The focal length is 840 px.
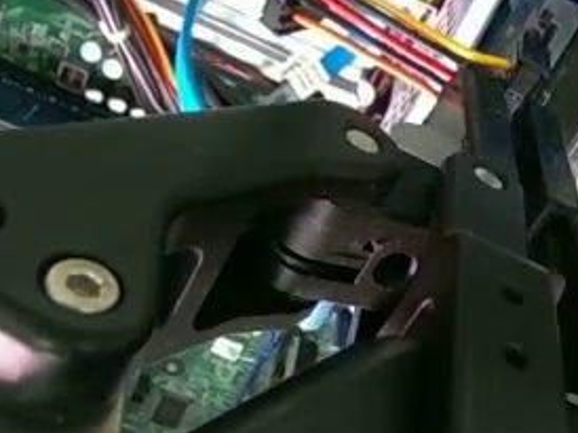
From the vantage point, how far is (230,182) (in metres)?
0.095

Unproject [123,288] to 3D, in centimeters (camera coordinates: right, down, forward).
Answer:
(-1.4, 0.6, 7.6)

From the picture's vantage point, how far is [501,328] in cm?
8.5

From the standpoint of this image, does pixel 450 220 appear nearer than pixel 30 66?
Yes

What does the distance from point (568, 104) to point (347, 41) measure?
0.157 feet

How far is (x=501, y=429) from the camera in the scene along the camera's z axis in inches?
2.84

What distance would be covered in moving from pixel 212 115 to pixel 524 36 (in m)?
0.083

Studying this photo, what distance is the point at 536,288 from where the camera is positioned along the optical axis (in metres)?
0.093

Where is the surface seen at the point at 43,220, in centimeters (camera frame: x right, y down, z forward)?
(-2.2, 0.0, 8.0)

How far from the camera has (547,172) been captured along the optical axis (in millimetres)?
134

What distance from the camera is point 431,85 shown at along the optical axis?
0.540 ft

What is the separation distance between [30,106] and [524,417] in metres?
0.290

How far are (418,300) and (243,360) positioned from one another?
319 millimetres

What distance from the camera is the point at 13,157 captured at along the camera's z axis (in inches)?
3.37

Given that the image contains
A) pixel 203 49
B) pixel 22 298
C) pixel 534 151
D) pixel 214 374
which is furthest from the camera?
pixel 214 374

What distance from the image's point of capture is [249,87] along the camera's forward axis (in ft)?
1.097

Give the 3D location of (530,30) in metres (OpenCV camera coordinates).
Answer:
(0.048, -0.037, 0.160)

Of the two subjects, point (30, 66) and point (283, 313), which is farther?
point (30, 66)

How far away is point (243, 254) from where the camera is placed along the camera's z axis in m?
0.112

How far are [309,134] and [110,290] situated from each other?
0.041m

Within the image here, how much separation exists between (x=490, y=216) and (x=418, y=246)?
1.0cm

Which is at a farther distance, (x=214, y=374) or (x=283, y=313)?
(x=214, y=374)

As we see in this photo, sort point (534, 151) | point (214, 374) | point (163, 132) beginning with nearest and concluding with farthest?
point (163, 132) < point (534, 151) < point (214, 374)
